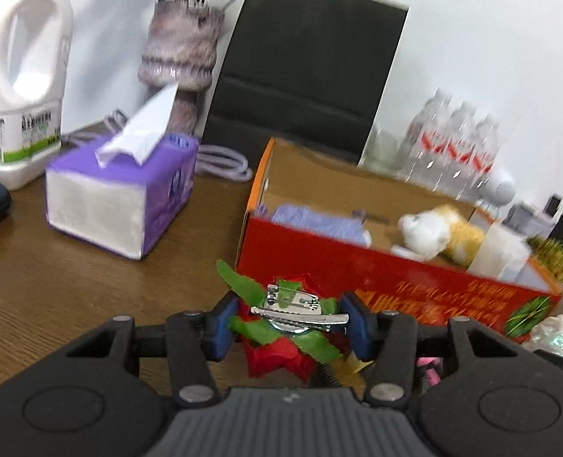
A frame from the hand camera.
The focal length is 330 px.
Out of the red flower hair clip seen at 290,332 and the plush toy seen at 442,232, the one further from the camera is the plush toy.
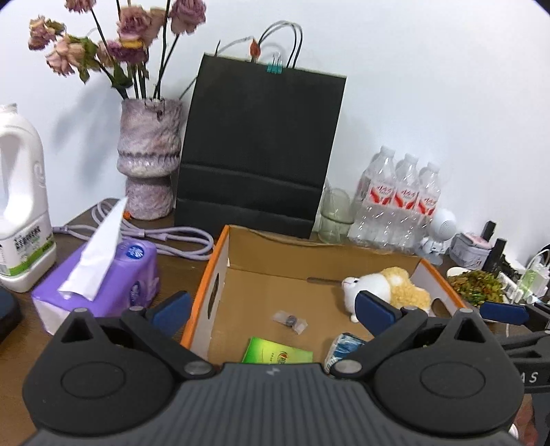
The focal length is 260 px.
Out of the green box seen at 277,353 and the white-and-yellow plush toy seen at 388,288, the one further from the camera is the white-and-yellow plush toy.
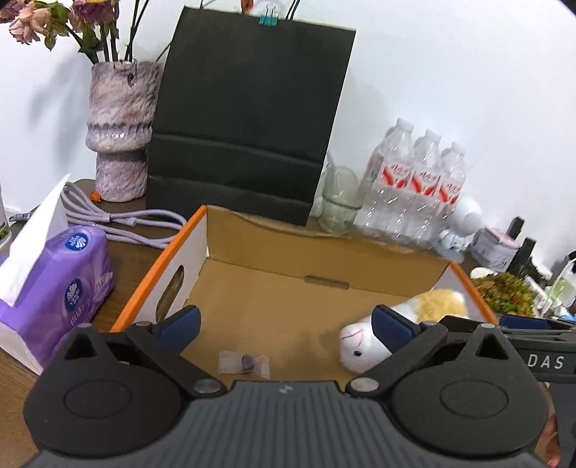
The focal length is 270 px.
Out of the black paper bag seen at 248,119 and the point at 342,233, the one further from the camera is the point at 342,233.
